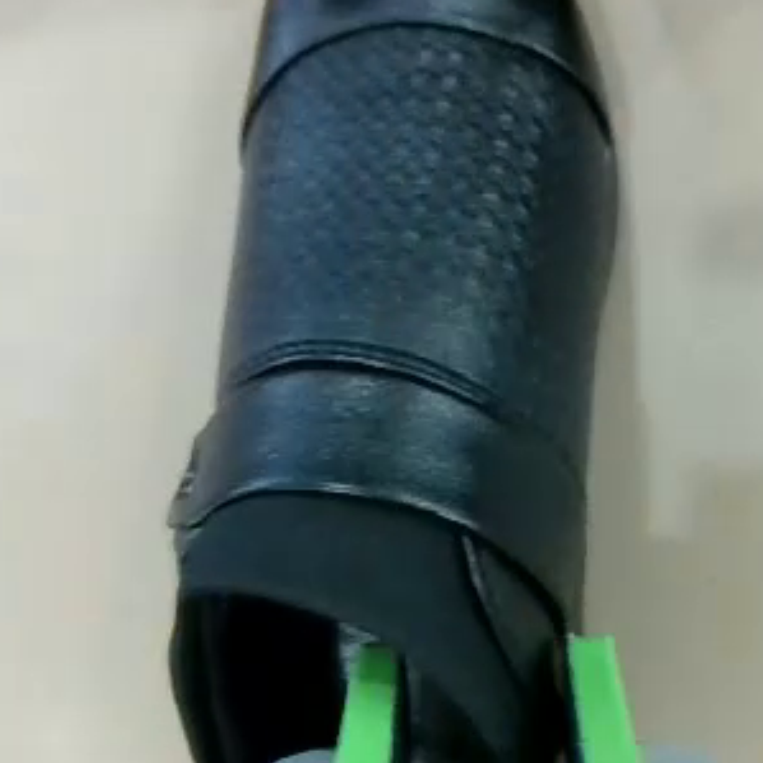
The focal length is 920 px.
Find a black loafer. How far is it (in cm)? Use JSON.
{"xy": [384, 488], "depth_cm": 12.2}
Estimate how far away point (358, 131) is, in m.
0.16
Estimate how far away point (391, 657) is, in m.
0.12
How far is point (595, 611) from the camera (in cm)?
21.9
